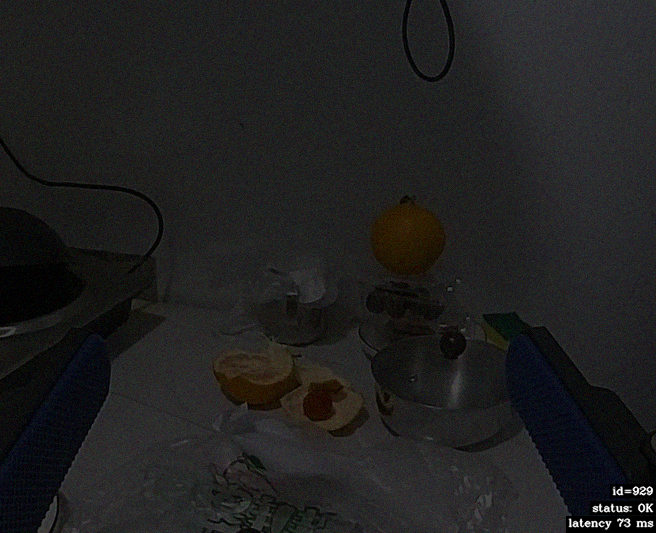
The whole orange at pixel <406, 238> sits 64.6 cm from the camera.
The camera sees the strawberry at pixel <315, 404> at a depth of 57.5 cm.
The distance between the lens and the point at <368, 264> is 82.0 cm.
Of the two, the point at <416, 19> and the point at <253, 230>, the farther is the point at <253, 230>.
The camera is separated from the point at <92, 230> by 86.5 cm.
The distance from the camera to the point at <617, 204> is 74.8 cm.
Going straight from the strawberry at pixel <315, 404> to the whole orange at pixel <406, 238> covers 22.5 cm.
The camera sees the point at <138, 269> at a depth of 79.5 cm.
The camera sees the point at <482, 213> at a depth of 77.8 cm.
